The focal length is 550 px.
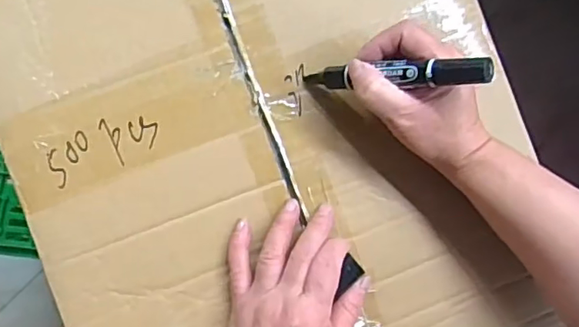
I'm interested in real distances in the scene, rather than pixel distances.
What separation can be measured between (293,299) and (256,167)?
10.2 cm

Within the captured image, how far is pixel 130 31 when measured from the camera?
40.1 cm

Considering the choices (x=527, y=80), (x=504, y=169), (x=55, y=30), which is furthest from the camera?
(x=527, y=80)

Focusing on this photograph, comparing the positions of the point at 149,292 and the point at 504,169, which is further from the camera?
the point at 149,292

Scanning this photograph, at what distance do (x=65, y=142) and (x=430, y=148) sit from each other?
10.04 inches

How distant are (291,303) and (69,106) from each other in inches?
8.26

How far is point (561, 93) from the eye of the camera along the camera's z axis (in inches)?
60.89

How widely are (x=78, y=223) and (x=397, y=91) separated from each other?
0.238 meters

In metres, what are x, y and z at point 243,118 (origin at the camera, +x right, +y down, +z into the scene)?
(-0.034, -0.033, 0.404)

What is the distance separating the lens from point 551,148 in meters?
1.627

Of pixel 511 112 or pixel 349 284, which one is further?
pixel 511 112

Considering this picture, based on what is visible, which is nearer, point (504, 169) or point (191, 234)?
point (504, 169)

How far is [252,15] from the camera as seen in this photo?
0.406 meters

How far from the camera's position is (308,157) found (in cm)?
40.7

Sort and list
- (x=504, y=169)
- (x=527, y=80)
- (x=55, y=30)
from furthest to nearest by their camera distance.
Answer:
(x=527, y=80)
(x=55, y=30)
(x=504, y=169)

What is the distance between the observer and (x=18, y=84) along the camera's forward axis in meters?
0.391

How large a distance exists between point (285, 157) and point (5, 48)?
213 millimetres

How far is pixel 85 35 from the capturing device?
0.398 m

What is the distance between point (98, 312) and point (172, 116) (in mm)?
148

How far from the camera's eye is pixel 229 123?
15.92 inches

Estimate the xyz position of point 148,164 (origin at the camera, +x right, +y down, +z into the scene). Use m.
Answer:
(-0.103, 0.001, 0.400)

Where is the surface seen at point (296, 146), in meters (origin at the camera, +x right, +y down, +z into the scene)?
(0.005, -0.012, 0.407)

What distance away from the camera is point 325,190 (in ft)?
1.339
